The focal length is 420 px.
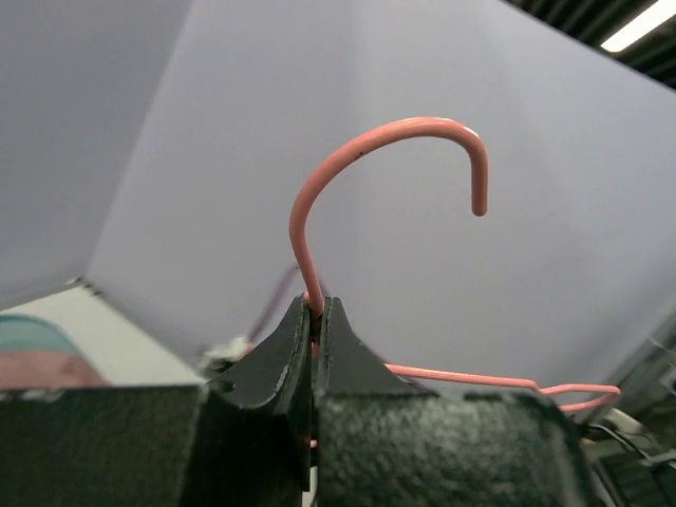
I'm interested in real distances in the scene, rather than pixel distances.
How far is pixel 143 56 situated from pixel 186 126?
5.80 inches

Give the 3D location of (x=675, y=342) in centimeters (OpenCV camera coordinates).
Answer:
(57.7, 14.4, 69.8)

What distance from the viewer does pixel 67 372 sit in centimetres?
65.0

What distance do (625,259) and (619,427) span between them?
300 mm

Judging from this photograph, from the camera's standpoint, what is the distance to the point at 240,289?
3.002 feet

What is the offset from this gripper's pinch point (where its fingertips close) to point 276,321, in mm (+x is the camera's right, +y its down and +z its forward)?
(-125, 121, 758)

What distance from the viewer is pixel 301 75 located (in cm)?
78.5

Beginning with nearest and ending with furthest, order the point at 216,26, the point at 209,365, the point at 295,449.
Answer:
the point at 295,449
the point at 209,365
the point at 216,26

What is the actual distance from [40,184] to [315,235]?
0.517 meters

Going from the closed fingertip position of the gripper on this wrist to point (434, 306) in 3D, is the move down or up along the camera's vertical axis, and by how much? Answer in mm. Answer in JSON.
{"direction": "down", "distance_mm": 77}

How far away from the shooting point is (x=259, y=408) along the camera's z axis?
46mm

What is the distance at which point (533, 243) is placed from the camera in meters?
0.735

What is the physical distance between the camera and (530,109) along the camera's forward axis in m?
0.694

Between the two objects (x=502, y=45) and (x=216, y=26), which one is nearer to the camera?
(x=502, y=45)

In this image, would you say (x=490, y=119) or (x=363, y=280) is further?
(x=363, y=280)

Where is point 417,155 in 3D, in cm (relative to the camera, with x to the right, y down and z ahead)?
(14.9, -18.6, 75.5)

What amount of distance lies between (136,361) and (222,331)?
18.6 centimetres

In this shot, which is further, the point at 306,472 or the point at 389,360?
the point at 389,360

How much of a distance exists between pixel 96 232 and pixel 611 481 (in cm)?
113.2

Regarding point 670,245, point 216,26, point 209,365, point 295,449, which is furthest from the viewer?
point 216,26

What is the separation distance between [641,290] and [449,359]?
0.352 meters

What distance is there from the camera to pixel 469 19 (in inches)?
27.30

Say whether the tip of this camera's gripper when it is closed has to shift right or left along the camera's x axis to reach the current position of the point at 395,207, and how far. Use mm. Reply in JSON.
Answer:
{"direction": "right", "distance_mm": 117}

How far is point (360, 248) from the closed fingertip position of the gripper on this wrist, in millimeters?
673

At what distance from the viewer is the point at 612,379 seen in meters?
0.746

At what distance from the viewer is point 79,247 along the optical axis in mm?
947

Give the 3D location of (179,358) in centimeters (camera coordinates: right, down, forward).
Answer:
(-37.8, 24.2, 99.5)
